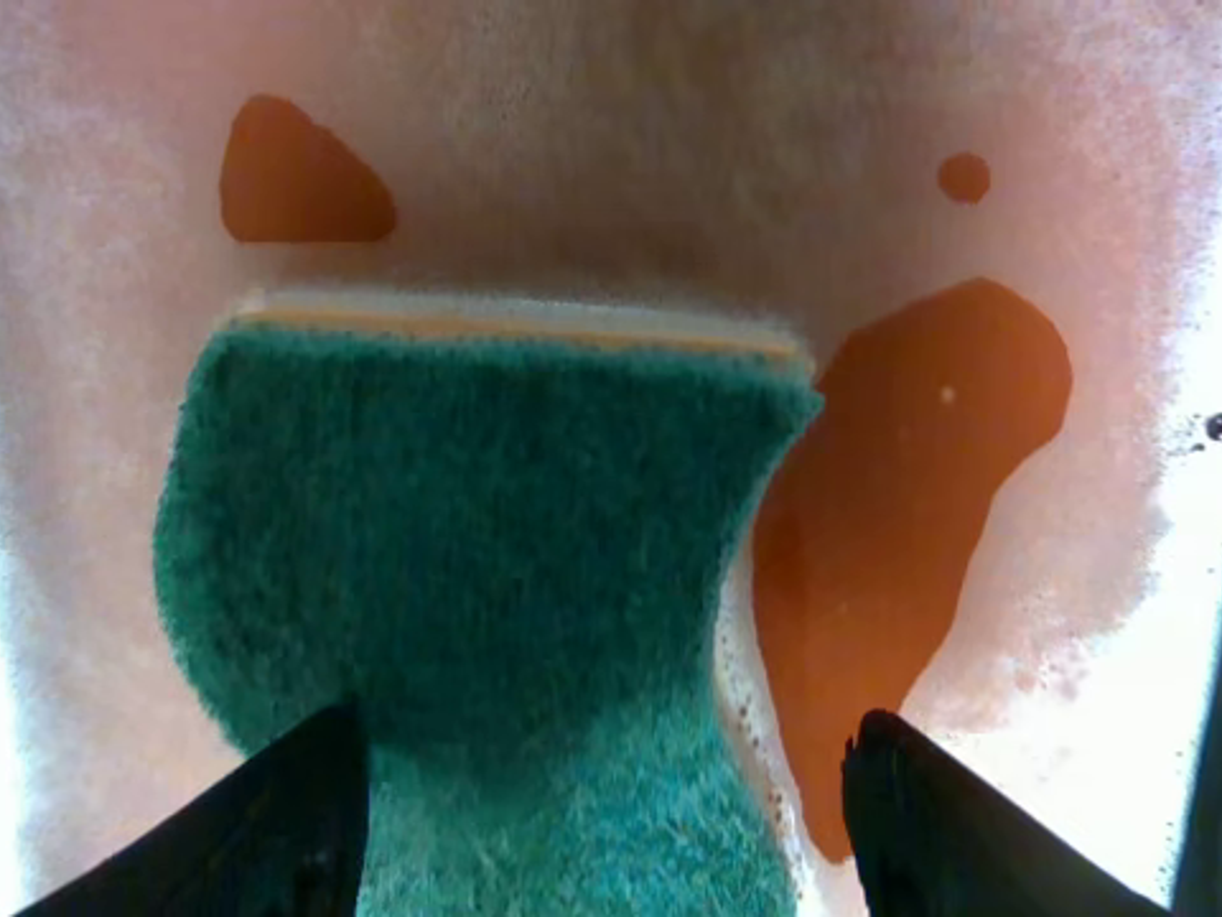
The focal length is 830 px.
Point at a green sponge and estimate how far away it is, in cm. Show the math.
Location: (456, 508)
Edge pixels: (165, 612), (712, 638)
Span in pixels = sqrt((712 - 165)^2 + (638 - 612)^2) = 548 px
Physical span ≈ 6.2 cm
Depth = focal length * physical span / span in pixels = 830 * 6.2 / 548 = 9.4 cm
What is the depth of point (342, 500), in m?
0.09
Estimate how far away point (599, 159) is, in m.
0.10
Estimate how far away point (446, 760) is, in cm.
9.5
